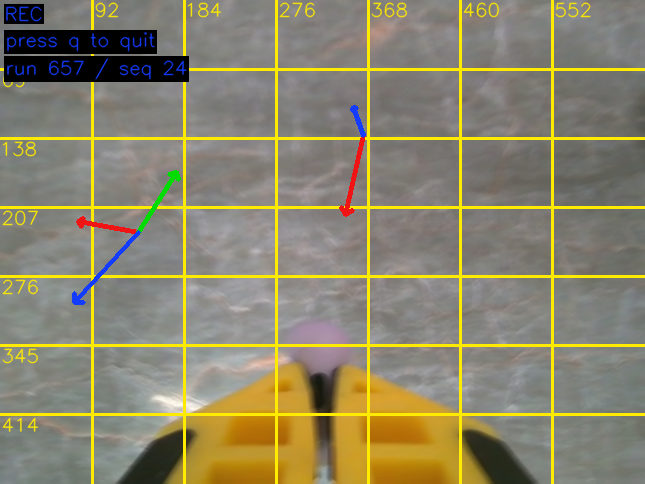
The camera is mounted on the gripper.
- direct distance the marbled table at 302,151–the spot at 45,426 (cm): 20.3
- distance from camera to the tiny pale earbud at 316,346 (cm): 9.1
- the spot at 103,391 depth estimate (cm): 20.9
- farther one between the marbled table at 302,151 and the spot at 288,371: marbled table at 302,151
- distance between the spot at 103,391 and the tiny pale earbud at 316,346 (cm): 17.6
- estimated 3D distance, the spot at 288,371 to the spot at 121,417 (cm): 17.2
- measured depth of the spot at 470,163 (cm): 19.6
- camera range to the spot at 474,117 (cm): 19.7
